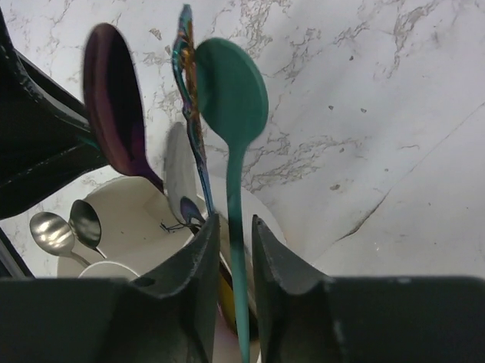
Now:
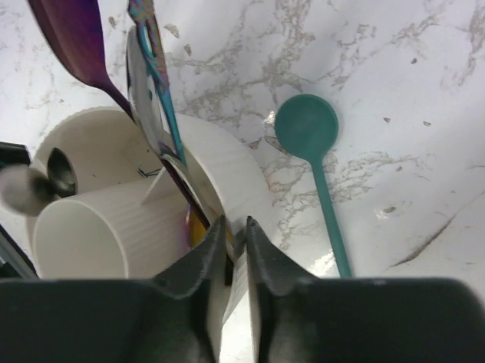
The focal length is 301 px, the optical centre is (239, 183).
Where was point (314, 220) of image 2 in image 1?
[270, 199]
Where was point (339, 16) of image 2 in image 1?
[292, 22]
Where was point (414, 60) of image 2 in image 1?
[352, 58]
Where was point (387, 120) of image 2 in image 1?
[331, 108]
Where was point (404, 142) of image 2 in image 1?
[345, 126]
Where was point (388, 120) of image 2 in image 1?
[332, 108]
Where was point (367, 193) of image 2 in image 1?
[315, 172]
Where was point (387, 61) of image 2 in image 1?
[330, 58]
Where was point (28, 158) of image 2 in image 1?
moved
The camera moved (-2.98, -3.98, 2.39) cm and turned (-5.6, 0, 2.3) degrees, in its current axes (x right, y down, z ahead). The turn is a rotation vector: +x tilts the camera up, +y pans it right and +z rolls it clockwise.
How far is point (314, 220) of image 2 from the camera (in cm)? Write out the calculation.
Match in image 1: (270, 199)
Lens distortion: small
With the camera's turn undone = (270, 199) rotated by (5.6, 0, -2.3) degrees = (270, 168)
Disparity in y = 168 - 220 = -52 px
Pixels from centre = 168 - 183 = -15 px
Depth = (focal length * move down - pixels from centre * move ahead) / disparity = (301 * (-3.98) - (-15) * 2.39) / (-52) = (-1197.98 - (-35.85)) / (-52) = -1162.13 / (-52) = 22.3 cm
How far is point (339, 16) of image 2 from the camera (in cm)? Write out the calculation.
Match in image 1: (292, 22)
Lens distortion: small
With the camera's turn undone = (292, 22) rotated by (5.6, 0, -2.3) degrees = (288, -20)
Disparity in x = 288 - 339 = -51 px
Pixels from centre = 288 - 239 = 49 px
Depth = (focal length * move right - pixels from centre * move ahead) / disparity = (301 * (-2.98) - 49 * 2.39) / (-51) = (-896.98 - 117.11) / (-51) = -1014.09 / (-51) = 19.9 cm
